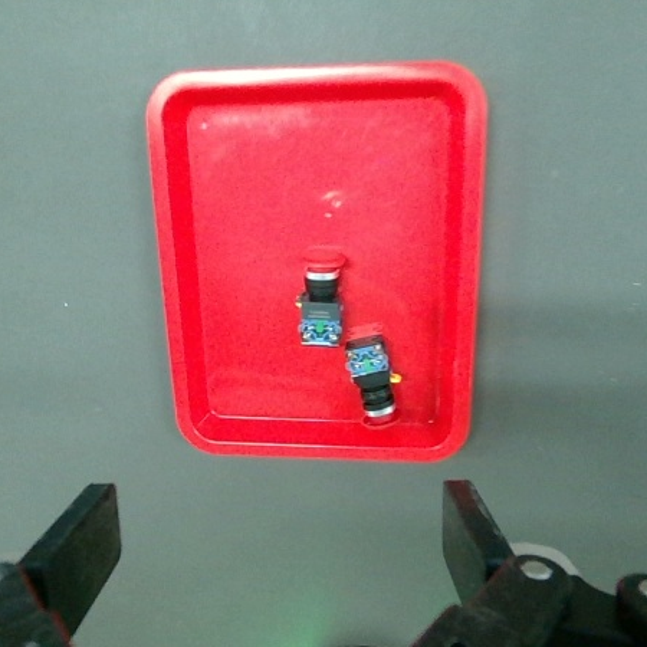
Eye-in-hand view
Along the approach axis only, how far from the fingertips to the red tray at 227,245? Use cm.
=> 33.8
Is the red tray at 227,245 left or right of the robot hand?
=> left
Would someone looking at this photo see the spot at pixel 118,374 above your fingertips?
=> yes
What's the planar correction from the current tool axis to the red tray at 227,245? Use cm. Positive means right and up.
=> -7.0, 8.9
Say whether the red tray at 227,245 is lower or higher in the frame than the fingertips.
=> higher
